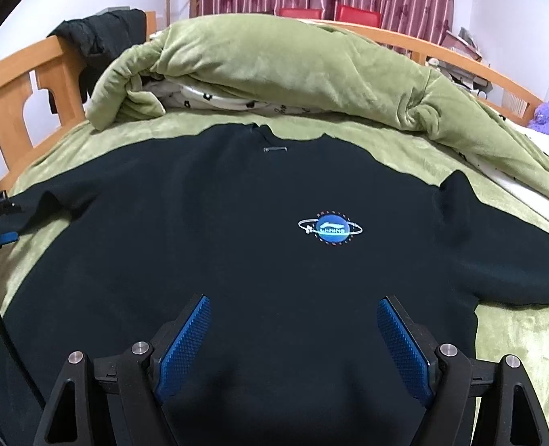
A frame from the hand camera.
By my estimate, the spot at pixel 258,424 is thirteen centimetres from the camera.
From the spot at pixel 431,188 to the spot at pixel 244,216 it is twenty-eight centimetres.
Between the spot at pixel 429,113 and the spot at pixel 242,162, the lens is nearest to the spot at pixel 242,162.
The direct distance between the spot at pixel 353,386 and the spot at pixel 429,113 works out to fifty-six centimetres.
